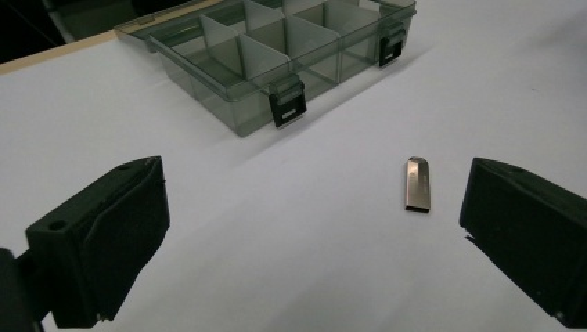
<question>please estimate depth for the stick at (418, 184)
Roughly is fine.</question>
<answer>17 cm</answer>
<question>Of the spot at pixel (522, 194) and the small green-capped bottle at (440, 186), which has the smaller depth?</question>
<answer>not found</answer>
